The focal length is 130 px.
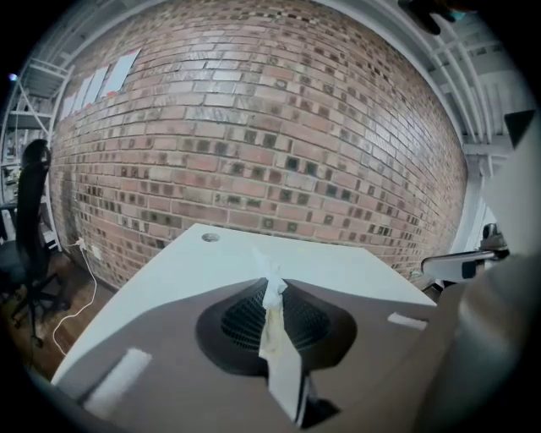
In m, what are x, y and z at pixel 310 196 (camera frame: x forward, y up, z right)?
(0.481, 0.076, 0.157)

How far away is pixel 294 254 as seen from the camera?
1.311 feet

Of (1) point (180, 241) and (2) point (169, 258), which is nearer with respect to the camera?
(2) point (169, 258)

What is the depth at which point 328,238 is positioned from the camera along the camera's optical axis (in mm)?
543

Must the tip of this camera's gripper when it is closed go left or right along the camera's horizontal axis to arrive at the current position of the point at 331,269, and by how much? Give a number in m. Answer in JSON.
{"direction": "right", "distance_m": 0.177}

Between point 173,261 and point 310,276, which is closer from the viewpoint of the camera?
point 173,261

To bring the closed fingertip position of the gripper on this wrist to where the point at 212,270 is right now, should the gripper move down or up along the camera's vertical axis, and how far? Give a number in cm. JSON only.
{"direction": "down", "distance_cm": 6.5}

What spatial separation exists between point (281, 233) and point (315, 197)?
201mm

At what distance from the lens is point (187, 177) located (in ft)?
1.35

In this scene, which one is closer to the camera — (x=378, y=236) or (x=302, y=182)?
(x=302, y=182)

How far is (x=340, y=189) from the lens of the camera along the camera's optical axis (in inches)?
19.15

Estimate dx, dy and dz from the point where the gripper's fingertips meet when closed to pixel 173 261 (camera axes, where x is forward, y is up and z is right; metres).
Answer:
(0.124, -0.048, -0.222)

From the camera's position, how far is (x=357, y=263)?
40.5 cm

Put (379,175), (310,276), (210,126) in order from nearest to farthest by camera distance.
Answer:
(310,276), (210,126), (379,175)

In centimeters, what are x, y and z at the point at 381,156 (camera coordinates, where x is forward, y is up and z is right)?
(46.6, 29.1, 53.8)

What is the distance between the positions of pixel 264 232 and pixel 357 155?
1.713ft

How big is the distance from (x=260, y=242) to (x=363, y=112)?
726 mm

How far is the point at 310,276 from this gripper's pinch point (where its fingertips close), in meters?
0.23

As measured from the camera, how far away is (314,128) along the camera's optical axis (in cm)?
41.2

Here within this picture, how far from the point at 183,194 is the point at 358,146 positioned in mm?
746

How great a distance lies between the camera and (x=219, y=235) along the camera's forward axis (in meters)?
0.41

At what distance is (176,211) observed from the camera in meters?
0.44

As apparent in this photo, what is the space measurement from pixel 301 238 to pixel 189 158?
53.6cm

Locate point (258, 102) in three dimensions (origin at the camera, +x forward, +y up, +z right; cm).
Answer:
(36.9, 40.9, -4.4)

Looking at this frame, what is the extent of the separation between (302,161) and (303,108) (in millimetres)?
212

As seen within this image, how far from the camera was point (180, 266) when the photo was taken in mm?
229

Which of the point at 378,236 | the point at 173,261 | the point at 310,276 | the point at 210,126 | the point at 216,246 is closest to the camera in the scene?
the point at 173,261
